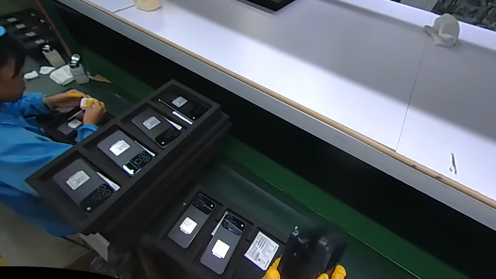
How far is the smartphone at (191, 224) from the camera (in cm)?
66.9
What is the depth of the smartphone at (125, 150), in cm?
58.3
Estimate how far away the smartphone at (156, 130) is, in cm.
64.4
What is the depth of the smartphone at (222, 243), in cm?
64.6
